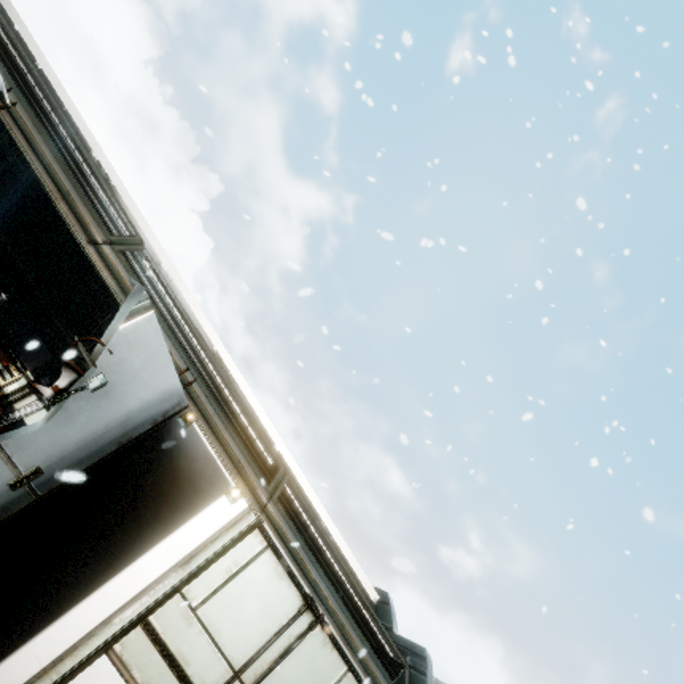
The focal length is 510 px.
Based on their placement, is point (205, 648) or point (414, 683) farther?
point (414, 683)

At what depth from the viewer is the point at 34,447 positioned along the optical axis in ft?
14.6

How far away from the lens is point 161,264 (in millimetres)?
8788

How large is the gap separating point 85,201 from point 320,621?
18.2 ft

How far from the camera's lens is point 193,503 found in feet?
17.8

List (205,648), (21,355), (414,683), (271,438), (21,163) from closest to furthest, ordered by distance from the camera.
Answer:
1. (205,648)
2. (414,683)
3. (271,438)
4. (21,163)
5. (21,355)

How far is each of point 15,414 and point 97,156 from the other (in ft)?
19.5

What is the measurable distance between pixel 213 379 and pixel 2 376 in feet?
24.7

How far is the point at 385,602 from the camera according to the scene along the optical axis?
9.27 m

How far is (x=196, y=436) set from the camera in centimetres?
557

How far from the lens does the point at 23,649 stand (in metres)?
4.46

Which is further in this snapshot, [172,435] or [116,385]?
[172,435]

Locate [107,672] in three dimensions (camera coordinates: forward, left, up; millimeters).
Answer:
(4597, 2169, -3050)

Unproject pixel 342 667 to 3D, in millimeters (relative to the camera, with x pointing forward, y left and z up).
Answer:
(5686, 0, -3741)

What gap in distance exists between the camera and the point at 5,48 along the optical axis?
6.96 meters

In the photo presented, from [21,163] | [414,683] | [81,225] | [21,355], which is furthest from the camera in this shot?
[21,355]

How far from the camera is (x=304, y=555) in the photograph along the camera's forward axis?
250 inches

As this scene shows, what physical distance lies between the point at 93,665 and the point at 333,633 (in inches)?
98.0

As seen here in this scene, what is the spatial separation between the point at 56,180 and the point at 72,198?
0.73ft

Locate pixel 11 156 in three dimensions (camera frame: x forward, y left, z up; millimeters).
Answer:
(10201, 6461, 3594)

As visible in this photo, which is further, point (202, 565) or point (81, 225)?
point (81, 225)

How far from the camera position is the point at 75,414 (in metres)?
4.61

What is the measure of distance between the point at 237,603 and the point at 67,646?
1.58m
